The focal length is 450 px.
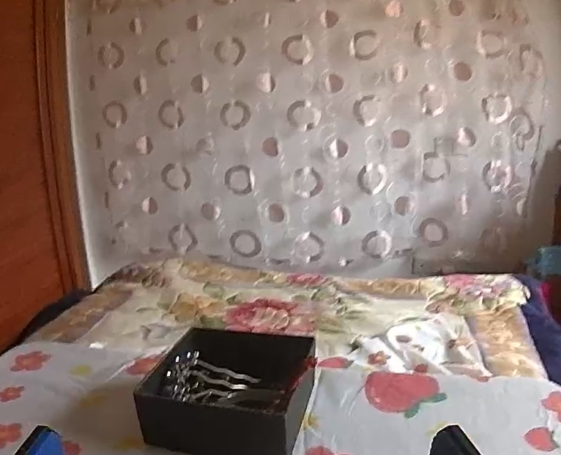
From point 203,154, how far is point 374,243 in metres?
0.928

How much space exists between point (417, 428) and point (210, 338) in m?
0.216

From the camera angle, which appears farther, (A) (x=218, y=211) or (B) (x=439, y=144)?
(A) (x=218, y=211)

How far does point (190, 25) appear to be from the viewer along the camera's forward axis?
2033 mm

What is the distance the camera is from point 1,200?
106.7 centimetres

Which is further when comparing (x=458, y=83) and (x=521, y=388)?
(x=458, y=83)

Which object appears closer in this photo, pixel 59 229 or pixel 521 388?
pixel 521 388

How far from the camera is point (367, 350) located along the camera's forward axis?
3.301 feet

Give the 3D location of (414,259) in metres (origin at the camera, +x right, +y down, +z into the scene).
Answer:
(0.657, 0.141, 2.142)

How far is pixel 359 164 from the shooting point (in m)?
2.087

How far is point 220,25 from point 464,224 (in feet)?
4.875

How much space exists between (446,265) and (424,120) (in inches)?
27.49

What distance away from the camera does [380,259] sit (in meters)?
2.167

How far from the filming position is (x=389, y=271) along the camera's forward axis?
2174 mm

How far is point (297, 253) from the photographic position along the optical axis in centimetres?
222.0

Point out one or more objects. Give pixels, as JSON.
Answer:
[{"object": "black box", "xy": [226, 404]}]

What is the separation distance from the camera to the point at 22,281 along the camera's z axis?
1.143 meters

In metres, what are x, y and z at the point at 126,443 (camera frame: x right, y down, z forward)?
(-0.132, 0.182, 0.338)
